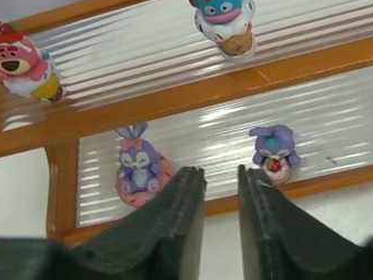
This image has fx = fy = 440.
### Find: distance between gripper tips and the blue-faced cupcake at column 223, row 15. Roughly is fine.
Distance is 0.16m.

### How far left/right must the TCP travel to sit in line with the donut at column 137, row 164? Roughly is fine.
0.08m to the left or so.

